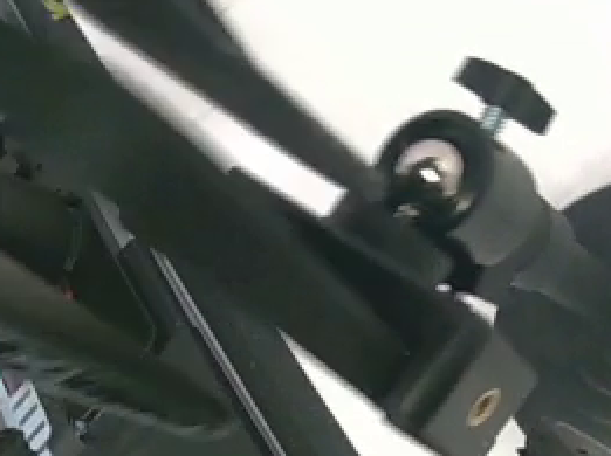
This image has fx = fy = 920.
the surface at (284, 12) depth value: 46.7 cm
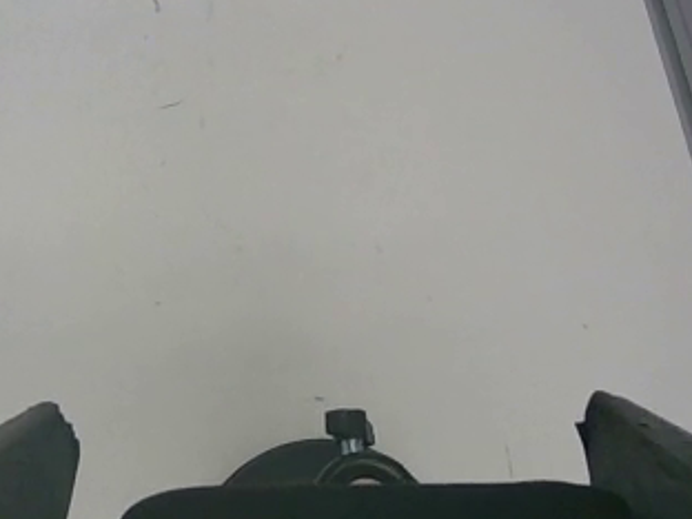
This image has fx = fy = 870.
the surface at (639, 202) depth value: 46.8 cm
